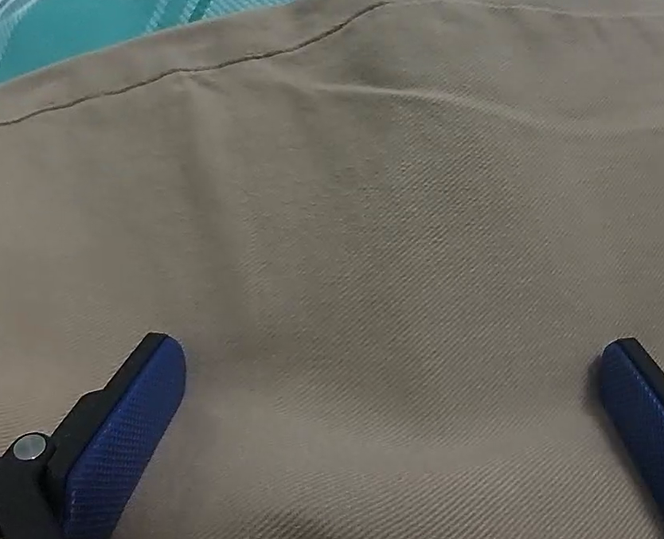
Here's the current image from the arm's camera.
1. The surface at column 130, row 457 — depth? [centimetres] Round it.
Around 8 centimetres.
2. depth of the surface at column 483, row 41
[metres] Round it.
It's 0.13 metres away.
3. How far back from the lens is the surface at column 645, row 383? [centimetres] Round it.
Depth: 7 centimetres.
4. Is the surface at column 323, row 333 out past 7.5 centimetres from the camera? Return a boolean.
true
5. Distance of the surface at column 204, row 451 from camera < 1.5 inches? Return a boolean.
false
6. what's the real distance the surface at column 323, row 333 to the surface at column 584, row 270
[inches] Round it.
2 inches
